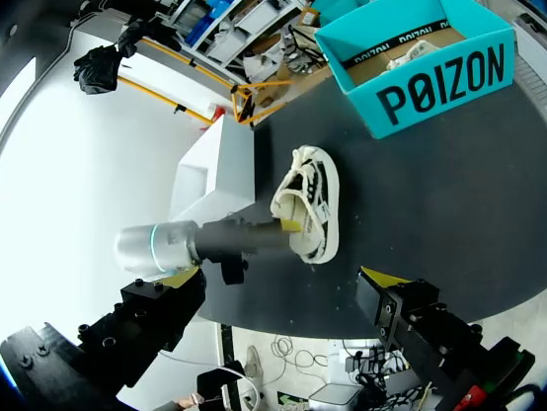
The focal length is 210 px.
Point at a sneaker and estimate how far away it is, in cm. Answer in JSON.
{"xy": [307, 194], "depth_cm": 38.3}
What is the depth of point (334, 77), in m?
0.535
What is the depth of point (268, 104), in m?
2.095
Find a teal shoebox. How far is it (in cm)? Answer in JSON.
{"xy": [369, 85], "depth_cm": 27.4}
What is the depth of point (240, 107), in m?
2.214
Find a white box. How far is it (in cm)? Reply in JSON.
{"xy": [222, 48], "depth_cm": 169.1}
